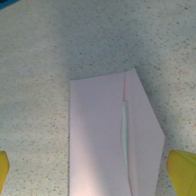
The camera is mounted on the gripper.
Along the tool axis, the envelope seen at (x=96, y=138) sits beyond the tool tip by 14 cm.
In the photo, the envelope seen at (x=96, y=138) is found to the right of the gripper.
